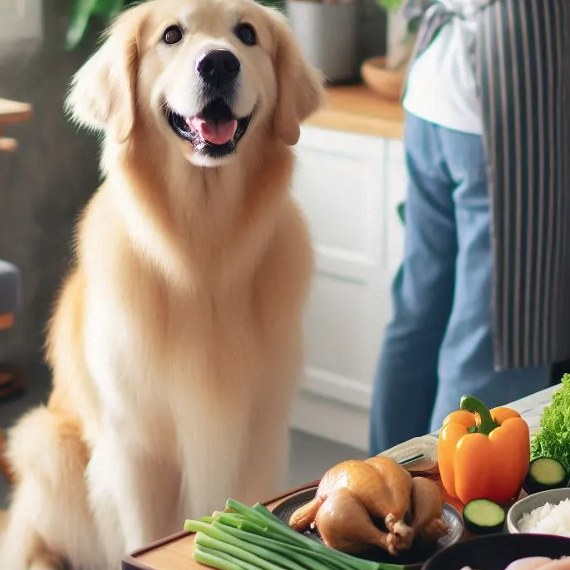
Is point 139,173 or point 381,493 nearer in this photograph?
point 381,493

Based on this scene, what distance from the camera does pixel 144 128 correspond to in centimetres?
219

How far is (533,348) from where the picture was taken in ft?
8.47

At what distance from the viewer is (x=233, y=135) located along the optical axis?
6.99 ft

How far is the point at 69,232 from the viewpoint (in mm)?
4227

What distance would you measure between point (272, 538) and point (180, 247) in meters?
1.06

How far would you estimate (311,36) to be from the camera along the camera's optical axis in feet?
12.0

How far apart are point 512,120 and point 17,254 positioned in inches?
83.0

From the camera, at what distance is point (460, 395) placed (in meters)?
2.62

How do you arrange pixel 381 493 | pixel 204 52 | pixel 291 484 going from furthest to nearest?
pixel 291 484
pixel 204 52
pixel 381 493

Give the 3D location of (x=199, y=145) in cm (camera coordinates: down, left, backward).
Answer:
(-22, 14, -210)

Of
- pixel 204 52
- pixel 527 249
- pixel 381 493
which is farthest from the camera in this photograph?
pixel 527 249

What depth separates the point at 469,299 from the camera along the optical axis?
2590mm

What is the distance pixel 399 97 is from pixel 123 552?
149 cm

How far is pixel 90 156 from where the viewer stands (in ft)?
13.8

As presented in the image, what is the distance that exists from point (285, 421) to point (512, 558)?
51.1 inches

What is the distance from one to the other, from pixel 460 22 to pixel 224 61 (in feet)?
2.26

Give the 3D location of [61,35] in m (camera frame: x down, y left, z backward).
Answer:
(-0.78, 0.70, -4.06)

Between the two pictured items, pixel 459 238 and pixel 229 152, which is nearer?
pixel 229 152

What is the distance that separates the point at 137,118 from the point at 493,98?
0.69 meters

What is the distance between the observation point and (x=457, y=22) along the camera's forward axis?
255cm

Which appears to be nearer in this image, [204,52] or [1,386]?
[204,52]

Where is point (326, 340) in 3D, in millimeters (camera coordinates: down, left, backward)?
(147, -109, -3474)
